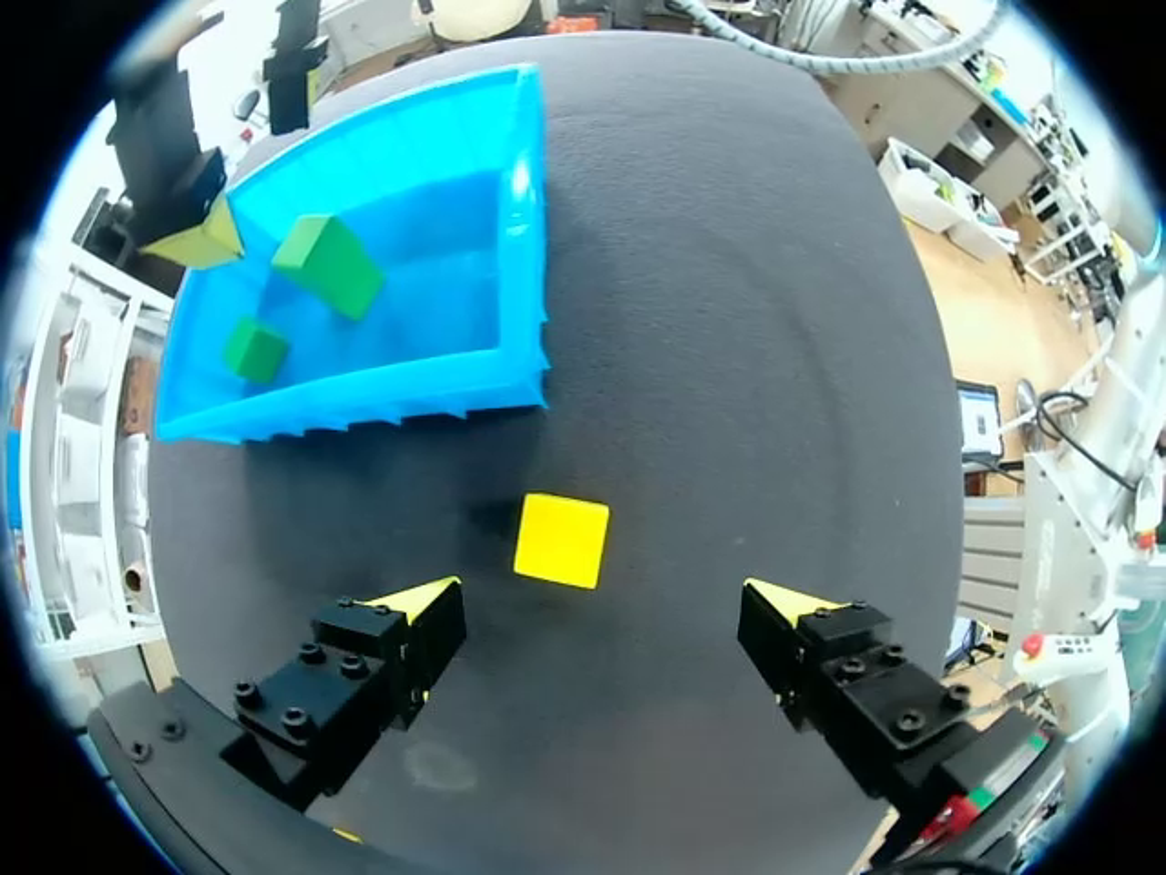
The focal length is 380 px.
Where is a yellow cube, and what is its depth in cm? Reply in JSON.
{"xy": [565, 529], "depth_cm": 13.4}
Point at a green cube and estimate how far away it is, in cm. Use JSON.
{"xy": [321, 256], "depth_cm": 11.9}
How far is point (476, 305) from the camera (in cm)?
17.1
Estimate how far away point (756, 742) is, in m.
0.148
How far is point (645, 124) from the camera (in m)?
0.191
